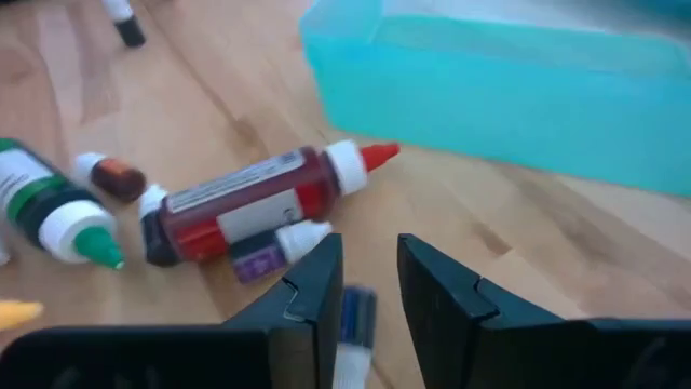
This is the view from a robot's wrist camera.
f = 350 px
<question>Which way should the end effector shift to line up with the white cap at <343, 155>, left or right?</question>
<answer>left</answer>
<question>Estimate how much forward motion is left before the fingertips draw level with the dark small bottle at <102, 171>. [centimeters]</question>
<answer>~9.1 cm</answer>
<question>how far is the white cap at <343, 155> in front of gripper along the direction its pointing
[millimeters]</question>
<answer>~77 mm</answer>
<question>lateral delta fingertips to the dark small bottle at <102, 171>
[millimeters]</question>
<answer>left: 146 mm</answer>
